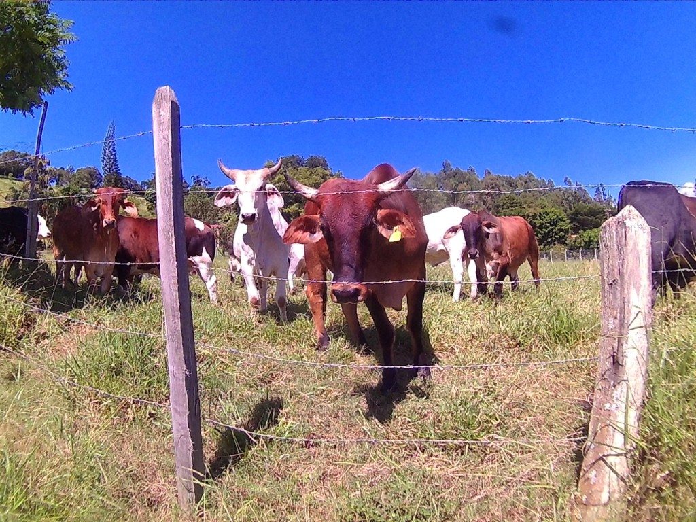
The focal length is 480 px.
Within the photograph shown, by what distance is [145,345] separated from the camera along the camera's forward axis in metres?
3.97

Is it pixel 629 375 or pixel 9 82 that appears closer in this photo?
pixel 629 375

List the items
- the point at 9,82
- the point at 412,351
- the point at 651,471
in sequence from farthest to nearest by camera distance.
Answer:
1. the point at 9,82
2. the point at 412,351
3. the point at 651,471

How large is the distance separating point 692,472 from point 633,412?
11.9 inches

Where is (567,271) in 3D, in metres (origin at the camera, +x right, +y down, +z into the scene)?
(5.49, 0.26, 12.03)

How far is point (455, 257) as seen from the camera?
8.99 meters

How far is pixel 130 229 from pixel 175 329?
639 centimetres

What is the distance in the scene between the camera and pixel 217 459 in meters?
3.08

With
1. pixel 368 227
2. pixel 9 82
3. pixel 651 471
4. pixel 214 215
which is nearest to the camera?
pixel 651 471

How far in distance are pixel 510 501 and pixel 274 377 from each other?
7.63ft

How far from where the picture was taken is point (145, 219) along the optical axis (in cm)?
862

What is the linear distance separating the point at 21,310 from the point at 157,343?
6.26 ft

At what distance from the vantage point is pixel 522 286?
787cm

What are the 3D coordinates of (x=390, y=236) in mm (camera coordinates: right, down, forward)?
(308, -180, 3482)

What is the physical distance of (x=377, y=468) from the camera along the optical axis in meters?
2.99

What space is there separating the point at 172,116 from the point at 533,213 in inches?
1134

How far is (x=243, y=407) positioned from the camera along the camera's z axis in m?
3.66

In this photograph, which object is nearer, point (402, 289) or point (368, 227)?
point (368, 227)

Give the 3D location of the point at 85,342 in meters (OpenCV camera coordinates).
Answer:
(-2.28, 0.71, 4.16)

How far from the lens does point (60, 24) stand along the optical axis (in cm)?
621

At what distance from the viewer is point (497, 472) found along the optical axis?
2.84 m

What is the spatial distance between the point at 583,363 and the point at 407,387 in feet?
5.05

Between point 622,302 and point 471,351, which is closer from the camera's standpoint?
point 622,302
